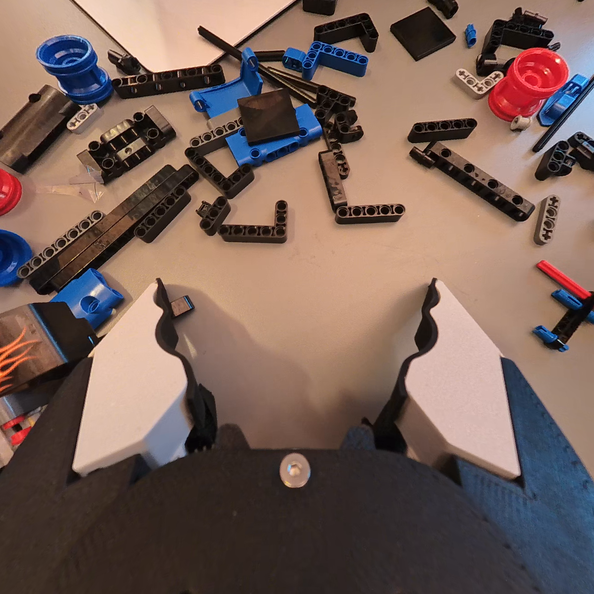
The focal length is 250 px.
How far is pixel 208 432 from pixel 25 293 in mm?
132

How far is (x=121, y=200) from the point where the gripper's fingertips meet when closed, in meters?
0.117

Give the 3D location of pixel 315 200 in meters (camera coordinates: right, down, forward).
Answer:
(0.011, -0.059, 0.152)

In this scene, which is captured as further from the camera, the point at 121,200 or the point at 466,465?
the point at 121,200

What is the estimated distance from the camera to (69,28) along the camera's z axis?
178 mm

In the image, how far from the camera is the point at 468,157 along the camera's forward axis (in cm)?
15.6

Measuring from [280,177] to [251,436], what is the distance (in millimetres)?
149

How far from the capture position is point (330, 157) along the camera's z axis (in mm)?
148

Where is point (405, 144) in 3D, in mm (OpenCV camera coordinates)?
(69, -97, 158)

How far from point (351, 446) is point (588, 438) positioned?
0.155 meters

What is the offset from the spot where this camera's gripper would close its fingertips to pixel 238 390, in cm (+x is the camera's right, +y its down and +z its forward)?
(-3.1, 6.5, -2.0)

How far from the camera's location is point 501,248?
144mm

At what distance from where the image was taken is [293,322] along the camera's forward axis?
0.452 feet

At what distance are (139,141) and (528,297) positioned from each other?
244 millimetres

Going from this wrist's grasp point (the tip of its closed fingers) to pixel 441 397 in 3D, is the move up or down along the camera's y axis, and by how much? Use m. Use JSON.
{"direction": "down", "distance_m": 0.043}

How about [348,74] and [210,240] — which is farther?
[348,74]

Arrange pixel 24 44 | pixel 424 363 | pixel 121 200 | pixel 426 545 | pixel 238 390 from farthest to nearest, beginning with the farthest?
pixel 24 44 > pixel 121 200 > pixel 238 390 > pixel 424 363 > pixel 426 545

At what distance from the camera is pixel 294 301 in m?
0.140

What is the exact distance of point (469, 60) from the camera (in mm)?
169

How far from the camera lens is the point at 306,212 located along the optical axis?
0.150 m

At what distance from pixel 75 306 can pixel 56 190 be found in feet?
0.269

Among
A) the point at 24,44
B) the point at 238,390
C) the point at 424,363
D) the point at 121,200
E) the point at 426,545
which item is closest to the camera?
the point at 426,545

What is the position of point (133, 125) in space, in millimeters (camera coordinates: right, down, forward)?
(-101, -106, 154)

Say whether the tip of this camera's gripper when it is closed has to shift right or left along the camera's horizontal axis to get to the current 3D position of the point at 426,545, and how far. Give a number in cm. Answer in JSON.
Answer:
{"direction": "right", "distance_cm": 2.1}

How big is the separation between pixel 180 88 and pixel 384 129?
0.448 feet

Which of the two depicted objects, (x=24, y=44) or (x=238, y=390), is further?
(x=24, y=44)

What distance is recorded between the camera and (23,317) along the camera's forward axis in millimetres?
90
